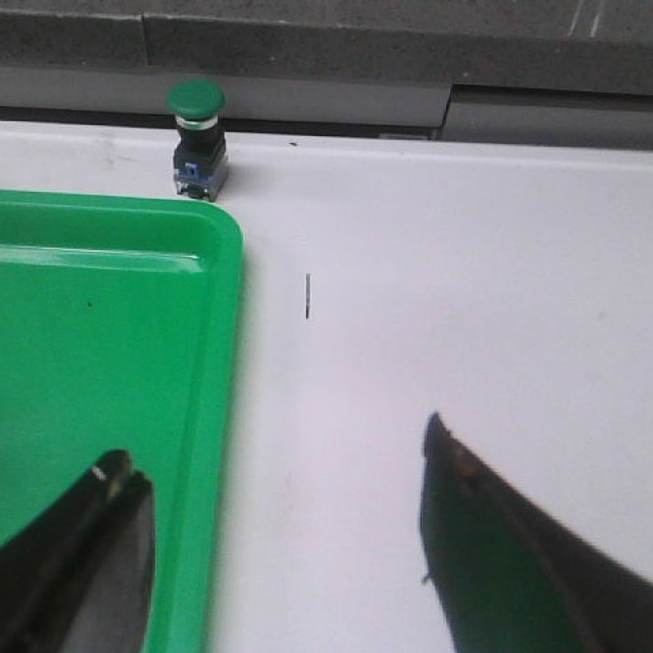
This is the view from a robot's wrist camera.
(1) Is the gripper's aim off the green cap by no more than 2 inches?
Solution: No.
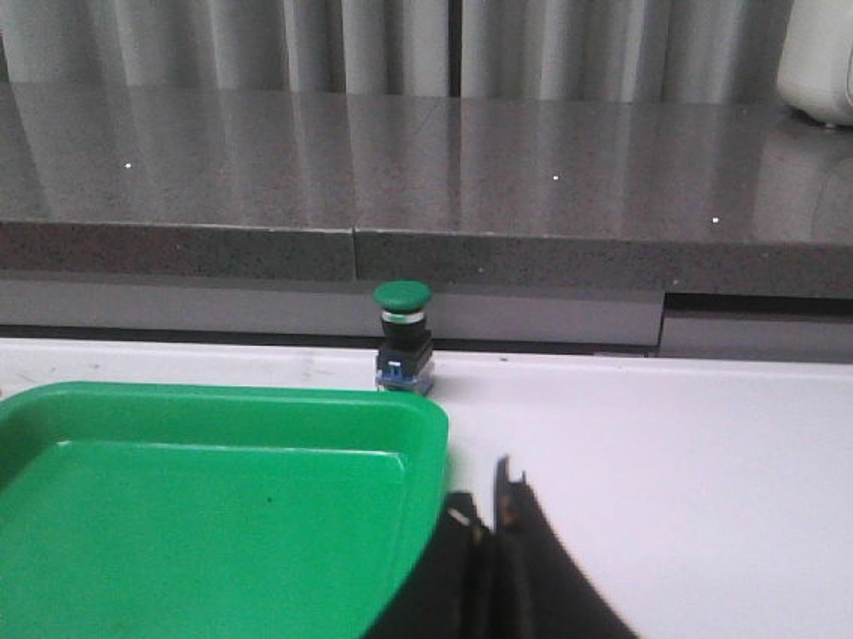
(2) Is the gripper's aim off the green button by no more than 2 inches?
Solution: No.
